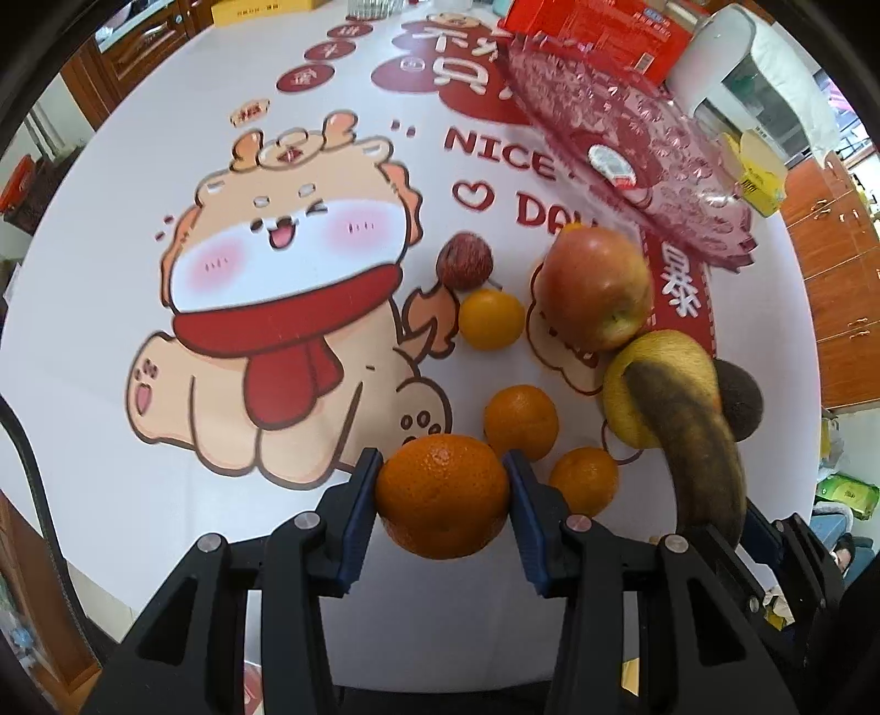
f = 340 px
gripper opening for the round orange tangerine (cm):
4.2
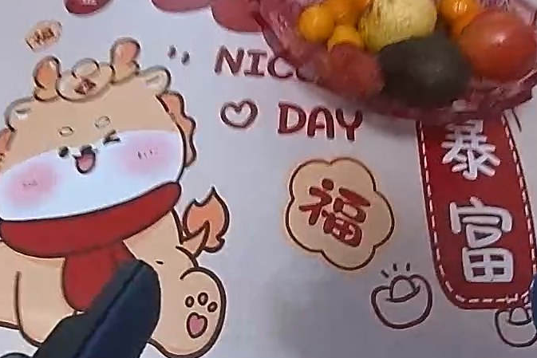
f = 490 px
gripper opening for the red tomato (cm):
6.2
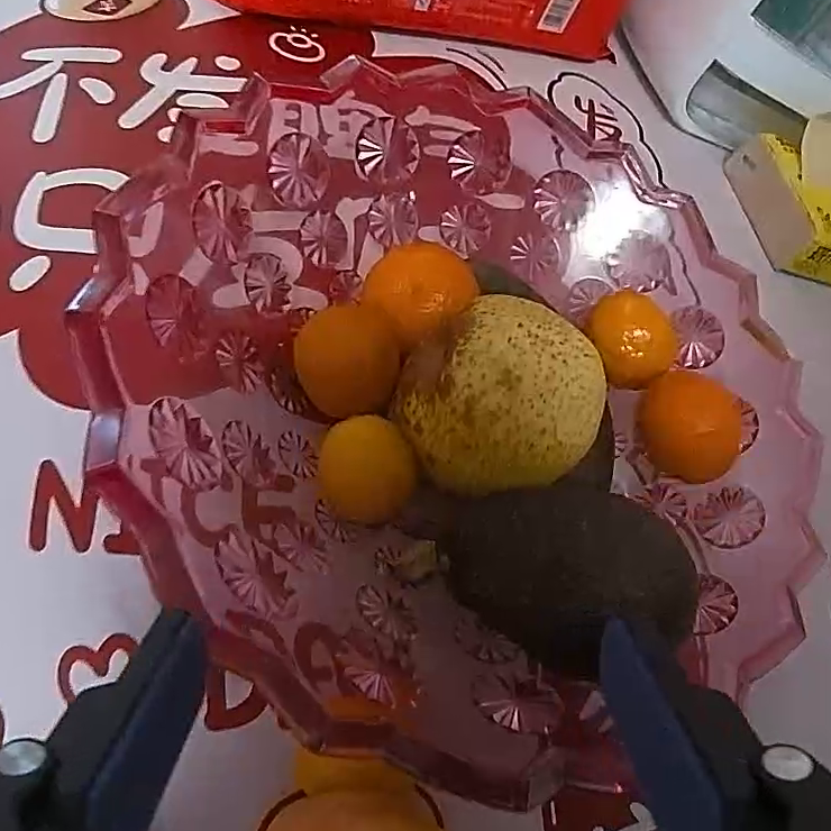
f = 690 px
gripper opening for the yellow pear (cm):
6.7
